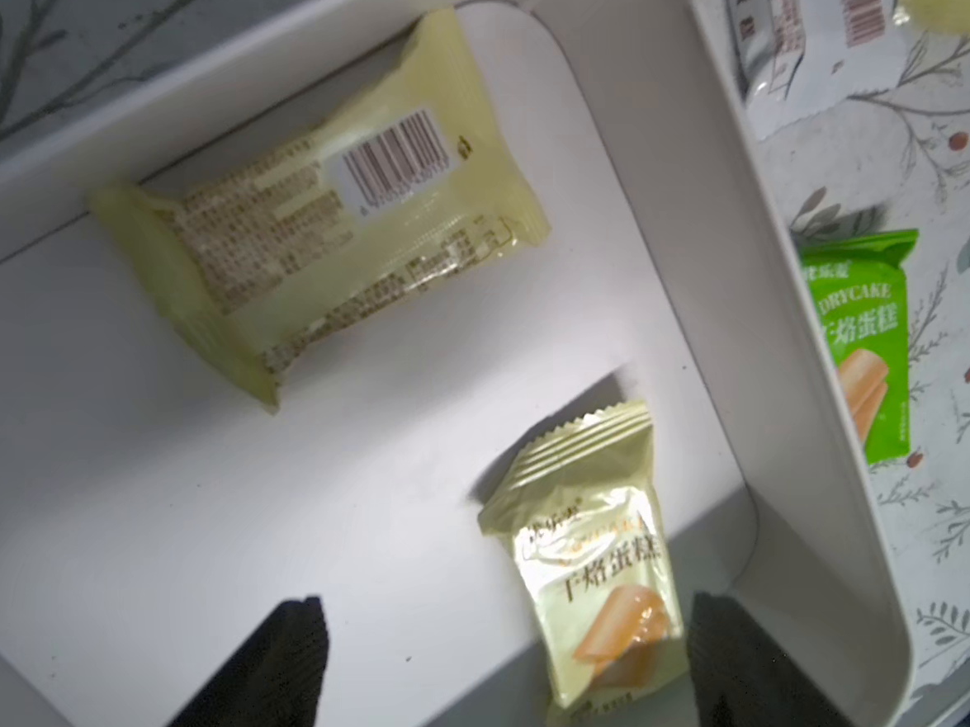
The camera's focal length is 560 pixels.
[INFO] wrist-cam fingertip alignment to the barcode-up cookie at (321, 207): Left 1.5 in, up 2.1 in
[INFO] fingertips to the face-up cookie at (592, 572) along approach axis: 1.6 in
[INFO] gripper lateral delta to the face-up cookie at (592, 572): Right 1.0 in
[INFO] camera-to-barcode-up cookie at (321, 207) distance: 4.5 in
